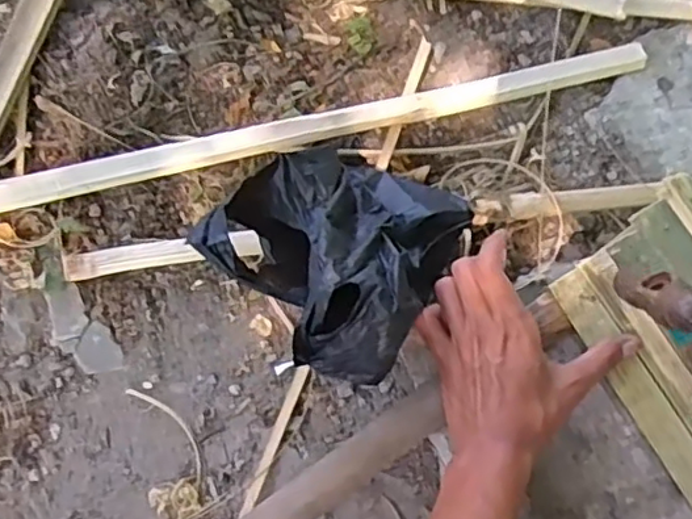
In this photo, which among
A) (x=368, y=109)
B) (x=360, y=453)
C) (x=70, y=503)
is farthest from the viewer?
(x=368, y=109)

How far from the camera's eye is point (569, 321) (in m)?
0.568

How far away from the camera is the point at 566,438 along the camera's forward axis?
561mm

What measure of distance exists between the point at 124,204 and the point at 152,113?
8.8 centimetres

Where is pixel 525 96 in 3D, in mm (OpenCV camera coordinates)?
(170, -154, 692)

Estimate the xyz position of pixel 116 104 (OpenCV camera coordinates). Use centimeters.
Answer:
(-20.8, -14.0, 66.1)

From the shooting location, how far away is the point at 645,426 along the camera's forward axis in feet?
1.801

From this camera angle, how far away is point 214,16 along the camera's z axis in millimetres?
702

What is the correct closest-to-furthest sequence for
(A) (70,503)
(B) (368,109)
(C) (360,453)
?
(C) (360,453), (A) (70,503), (B) (368,109)

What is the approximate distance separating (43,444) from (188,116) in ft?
1.052

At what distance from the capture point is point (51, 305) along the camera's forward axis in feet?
2.108

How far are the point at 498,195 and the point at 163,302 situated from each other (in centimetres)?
31.5

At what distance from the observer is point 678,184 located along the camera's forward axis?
1.919ft

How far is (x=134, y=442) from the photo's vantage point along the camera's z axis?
624 millimetres

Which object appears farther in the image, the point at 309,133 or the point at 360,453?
the point at 309,133

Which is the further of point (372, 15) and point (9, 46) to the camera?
point (372, 15)

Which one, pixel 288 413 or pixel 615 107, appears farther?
pixel 615 107

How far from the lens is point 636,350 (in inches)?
21.76

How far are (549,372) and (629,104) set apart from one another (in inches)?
12.17

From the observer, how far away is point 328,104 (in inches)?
28.05

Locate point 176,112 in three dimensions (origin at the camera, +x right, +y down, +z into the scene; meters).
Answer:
(-0.160, -0.139, 0.688)

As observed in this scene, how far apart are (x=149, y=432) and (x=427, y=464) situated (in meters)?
0.238

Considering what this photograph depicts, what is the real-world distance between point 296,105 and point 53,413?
1.159 ft
